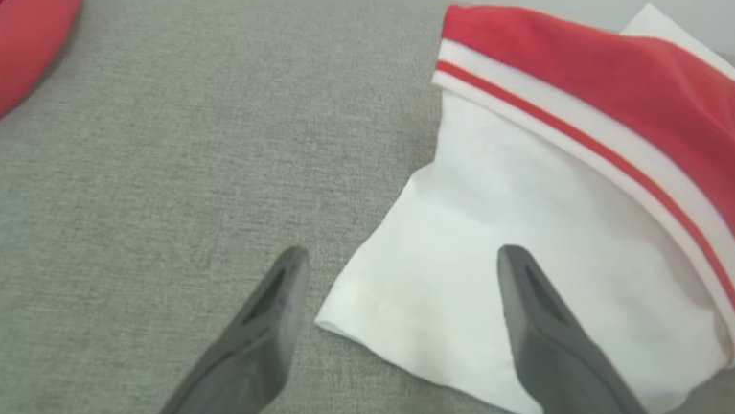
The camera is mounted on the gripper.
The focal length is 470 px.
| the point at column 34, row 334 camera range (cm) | 13.6 |
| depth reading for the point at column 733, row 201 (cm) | 14.1 |
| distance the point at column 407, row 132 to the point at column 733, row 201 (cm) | 13.1 |
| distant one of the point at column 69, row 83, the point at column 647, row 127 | point at column 69, row 83 |
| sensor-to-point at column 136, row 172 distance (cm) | 18.2 |
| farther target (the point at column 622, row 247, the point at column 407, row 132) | point at column 407, row 132 |
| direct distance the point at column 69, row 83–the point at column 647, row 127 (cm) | 23.8 |
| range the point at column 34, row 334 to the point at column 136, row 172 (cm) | 6.9 |
